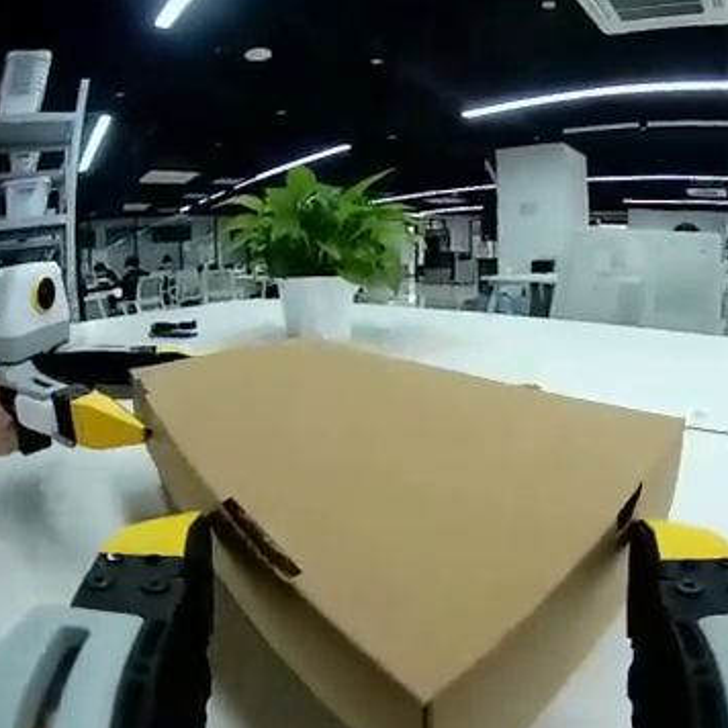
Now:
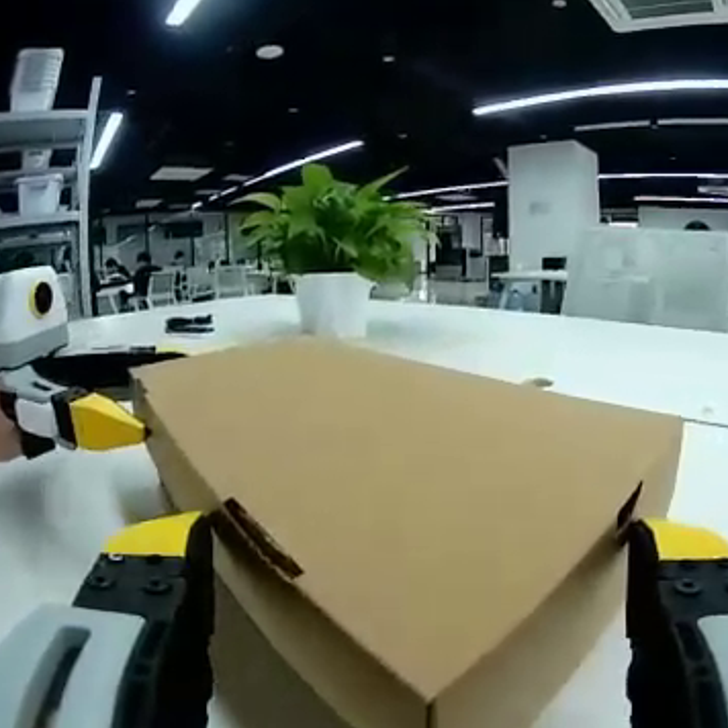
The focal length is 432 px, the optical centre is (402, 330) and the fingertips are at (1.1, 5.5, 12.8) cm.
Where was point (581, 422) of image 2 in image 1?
[579, 423]
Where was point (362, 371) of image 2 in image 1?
[359, 371]
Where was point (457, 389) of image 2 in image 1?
[452, 390]
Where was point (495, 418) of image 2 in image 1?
[491, 419]
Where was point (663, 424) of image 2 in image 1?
[663, 425]
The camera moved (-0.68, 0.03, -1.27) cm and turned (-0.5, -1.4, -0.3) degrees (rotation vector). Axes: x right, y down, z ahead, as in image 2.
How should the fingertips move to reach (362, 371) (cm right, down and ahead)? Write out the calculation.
Same point in image 1: (359, 371)
Lens distortion: too large to triangulate
Depth by eye ≈ 24.0 cm
Right of the camera = (x − centre x) × depth / focal length = (362 − 402) × 24.0 / 432 = -2.2 cm
Down from the camera = (y − centre y) × depth / focal length = (371 − 330) × 24.0 / 432 = 2.3 cm
Offset = (right, down, depth) − fingertips = (-2.2, 2.3, 24.0) − (1.1, 5.5, 12.8) = (-3.3, -3.2, 11.2) cm
Is that point where the fingertips would close? no
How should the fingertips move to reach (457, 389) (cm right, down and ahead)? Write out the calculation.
Same point in image 1: (452, 390)
Lens distortion: small
Corrected for the turn = (452, 390) rotated by (0.5, 1.4, 0.3) degrees = (462, 387)
Parallax in x = 462 − 457 = 5 px, too small to triangulate
Depth by eye ≈ 20.3 cm
Right of the camera = (x − centre x) × depth / focal length = (457 − 402) × 20.3 / 432 = 2.6 cm
Down from the camera = (y − centre y) × depth / focal length = (389 − 330) × 20.3 / 432 = 2.8 cm
Offset = (right, down, depth) − fingertips = (2.6, 2.8, 20.3) − (1.1, 5.5, 12.8) = (1.5, -2.7, 7.5) cm
Is that point where the fingertips would close? no
